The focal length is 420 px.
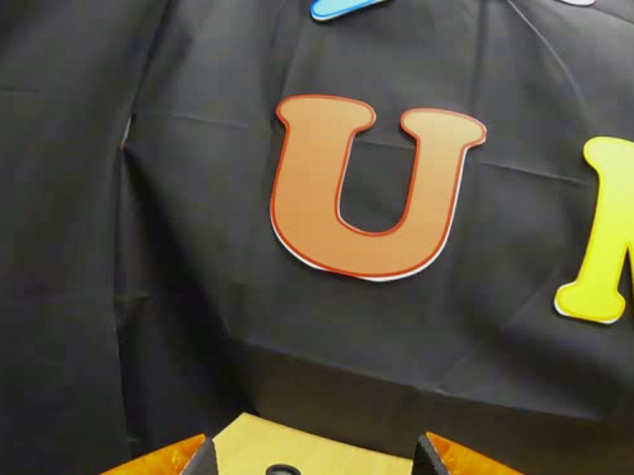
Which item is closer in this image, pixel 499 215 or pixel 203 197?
pixel 499 215

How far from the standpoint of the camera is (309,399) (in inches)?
22.73

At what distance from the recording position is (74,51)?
0.514 metres

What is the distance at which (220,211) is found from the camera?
0.583m

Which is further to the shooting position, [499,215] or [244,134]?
[244,134]

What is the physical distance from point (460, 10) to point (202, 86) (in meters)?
0.437

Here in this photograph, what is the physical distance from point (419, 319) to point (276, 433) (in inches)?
13.31

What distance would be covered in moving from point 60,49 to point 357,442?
874mm

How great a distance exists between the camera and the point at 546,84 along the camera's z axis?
0.495 metres

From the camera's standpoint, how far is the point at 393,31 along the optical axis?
572mm

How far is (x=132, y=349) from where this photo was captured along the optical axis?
642 millimetres

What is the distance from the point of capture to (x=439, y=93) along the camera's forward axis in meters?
0.542

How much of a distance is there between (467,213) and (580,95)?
28.4cm

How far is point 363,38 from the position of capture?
1.919 ft

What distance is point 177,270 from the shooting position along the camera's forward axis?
0.607 m

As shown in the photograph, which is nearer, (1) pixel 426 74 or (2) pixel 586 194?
(2) pixel 586 194

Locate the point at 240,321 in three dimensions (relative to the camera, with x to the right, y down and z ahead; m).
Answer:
(-0.113, 0.138, 0.582)

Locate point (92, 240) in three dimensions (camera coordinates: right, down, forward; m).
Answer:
(-0.365, -0.003, 0.597)

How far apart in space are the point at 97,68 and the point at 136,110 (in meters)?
0.113

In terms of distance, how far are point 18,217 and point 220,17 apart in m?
0.499

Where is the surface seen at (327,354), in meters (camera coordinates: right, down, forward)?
(0.015, 0.184, 0.547)
